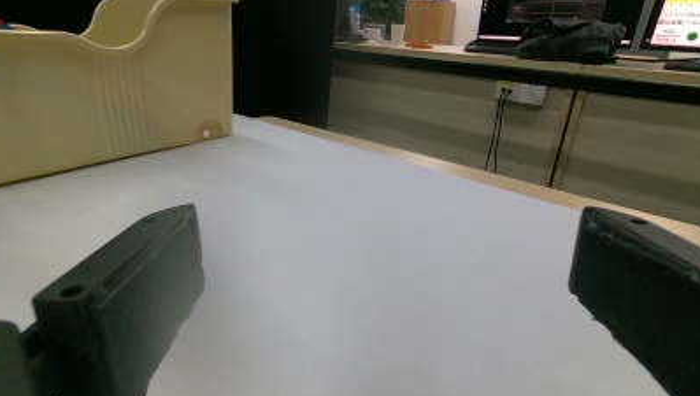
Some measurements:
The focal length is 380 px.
The depth of the point at x=241, y=316 exceeds that of the point at x=578, y=284 by 16.0 cm.
The depth of the point at x=55, y=69 exceeds that of the point at x=539, y=333 by 15.2 cm.
The depth of the point at x=267, y=27 exceeds that of the point at x=411, y=207 by 87.6 cm.
The camera is separated from the point at x=97, y=156 by 45.6 cm.
